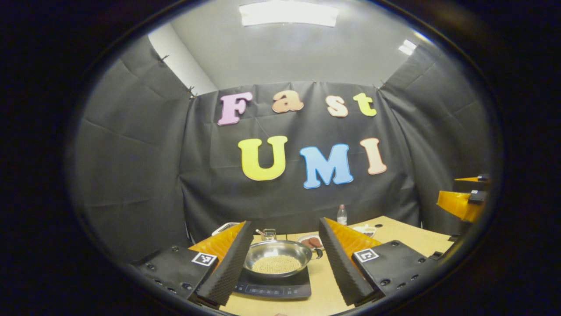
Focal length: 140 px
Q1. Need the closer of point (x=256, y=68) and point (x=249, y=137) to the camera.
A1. point (x=249, y=137)

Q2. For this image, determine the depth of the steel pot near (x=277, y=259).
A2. around 0.48 m

